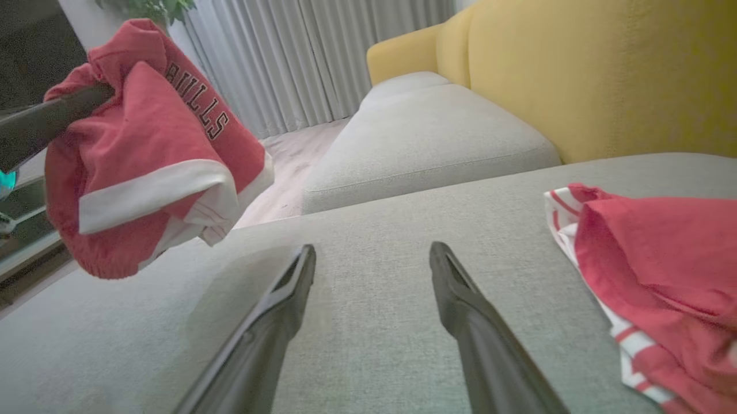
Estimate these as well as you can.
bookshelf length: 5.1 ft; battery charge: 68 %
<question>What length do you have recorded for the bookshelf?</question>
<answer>The bookshelf is recorded as 5.1 ft long.</answer>
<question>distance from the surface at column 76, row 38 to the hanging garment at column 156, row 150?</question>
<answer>118.5 in</answer>
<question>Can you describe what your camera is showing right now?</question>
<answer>I see a living room with a yellow and grey sofa, a red and white garment held up on the left, another red and white piece of fabric lying on the right, and grey curtains in the background.</answer>
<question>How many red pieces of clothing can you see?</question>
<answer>Two.</answer>
